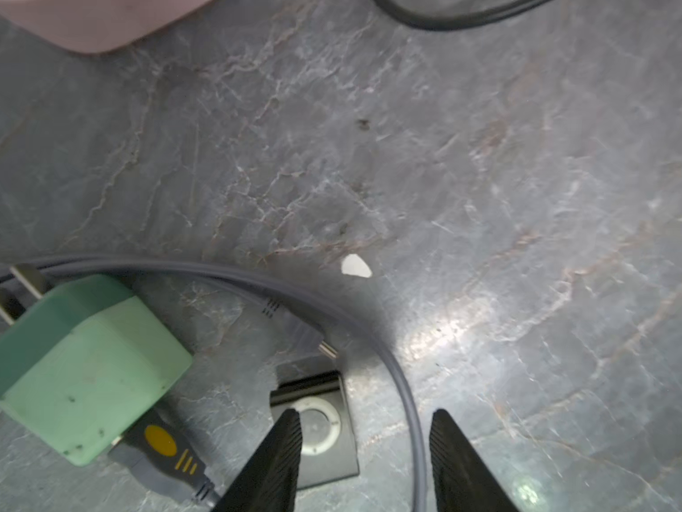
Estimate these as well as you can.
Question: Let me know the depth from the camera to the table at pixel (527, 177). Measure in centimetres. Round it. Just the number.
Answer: 12

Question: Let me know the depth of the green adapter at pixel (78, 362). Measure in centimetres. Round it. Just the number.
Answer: 10

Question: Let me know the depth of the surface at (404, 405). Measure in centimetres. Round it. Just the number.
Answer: 13

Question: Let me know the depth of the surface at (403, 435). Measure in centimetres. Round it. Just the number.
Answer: 13

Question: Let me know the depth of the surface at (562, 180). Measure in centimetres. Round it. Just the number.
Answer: 12

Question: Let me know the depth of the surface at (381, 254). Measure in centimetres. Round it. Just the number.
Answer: 12

